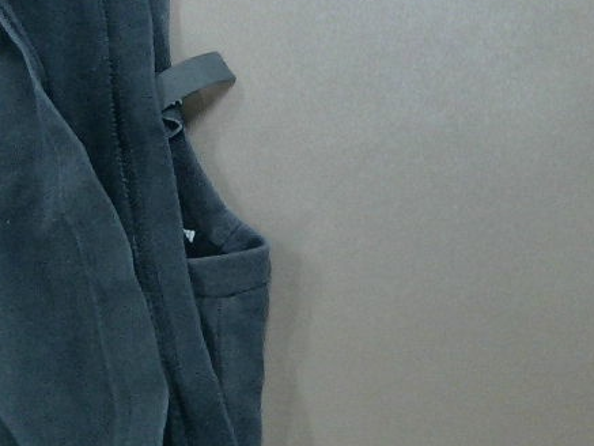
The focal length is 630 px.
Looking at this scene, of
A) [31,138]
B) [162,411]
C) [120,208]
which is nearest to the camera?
[162,411]

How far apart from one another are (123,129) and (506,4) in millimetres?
164

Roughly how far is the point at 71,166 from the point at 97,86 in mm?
41

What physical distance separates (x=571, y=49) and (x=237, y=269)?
0.156 m

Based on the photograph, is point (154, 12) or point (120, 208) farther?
point (154, 12)

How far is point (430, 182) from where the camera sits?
0.250 meters

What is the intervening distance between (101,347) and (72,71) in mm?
122

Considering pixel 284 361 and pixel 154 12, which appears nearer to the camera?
pixel 284 361

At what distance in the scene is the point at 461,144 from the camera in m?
0.252

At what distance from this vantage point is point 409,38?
0.861 feet

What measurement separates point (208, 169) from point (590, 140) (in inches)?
5.88

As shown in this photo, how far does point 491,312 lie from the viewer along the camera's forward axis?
0.783 ft

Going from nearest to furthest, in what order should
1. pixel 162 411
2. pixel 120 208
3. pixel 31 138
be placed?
pixel 162 411 → pixel 120 208 → pixel 31 138

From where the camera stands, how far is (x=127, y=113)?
259 mm

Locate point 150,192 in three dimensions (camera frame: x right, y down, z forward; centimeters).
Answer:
(-6.0, -1.2, 25.2)

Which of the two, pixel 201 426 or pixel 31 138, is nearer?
pixel 201 426

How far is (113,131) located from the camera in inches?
10.23

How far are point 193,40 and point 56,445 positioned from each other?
0.584 ft

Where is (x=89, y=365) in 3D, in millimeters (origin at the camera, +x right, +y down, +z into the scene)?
(-84, 58, 250)

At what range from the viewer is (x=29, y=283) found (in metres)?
0.255

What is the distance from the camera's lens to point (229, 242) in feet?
0.824

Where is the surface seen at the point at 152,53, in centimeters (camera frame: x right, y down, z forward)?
(-6.2, -7.2, 26.4)

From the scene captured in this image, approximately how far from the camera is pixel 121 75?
265 mm
